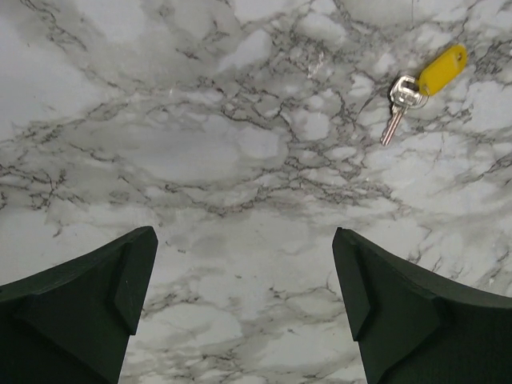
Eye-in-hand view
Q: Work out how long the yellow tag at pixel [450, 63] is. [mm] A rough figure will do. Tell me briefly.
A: Around 49 mm long.
